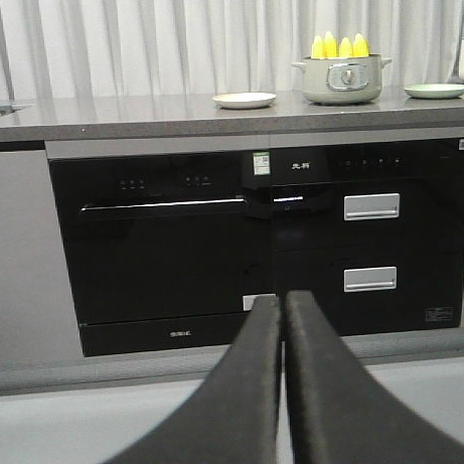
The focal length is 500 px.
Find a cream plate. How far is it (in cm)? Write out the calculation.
Pixel: (251, 99)
Edges: (213, 100), (273, 100)
Apparent span = 273 - 213 = 60 px
True span ≈ 17.7 cm
Depth = focal length · true span / apparent span = 500 · 17.7 / 60 = 147.5 cm
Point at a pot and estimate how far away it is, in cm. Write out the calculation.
Pixel: (334, 81)
Edges: (341, 59), (343, 104)
Apparent span = √((343 - 341)² + (104 - 59)²) = 45 px
True span ≈ 12.7 cm
Depth = focal length · true span / apparent span = 500 · 12.7 / 45 = 141.1 cm
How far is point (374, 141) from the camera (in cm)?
140.2
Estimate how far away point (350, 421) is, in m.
0.068
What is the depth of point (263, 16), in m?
1.844
